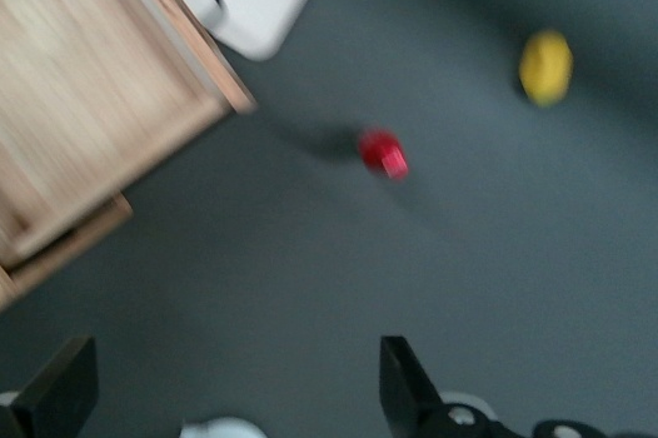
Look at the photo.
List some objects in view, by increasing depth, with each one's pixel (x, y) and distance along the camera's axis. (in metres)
1. red object: [380, 150], 0.557 m
2. yellow object: [547, 60], 0.620 m

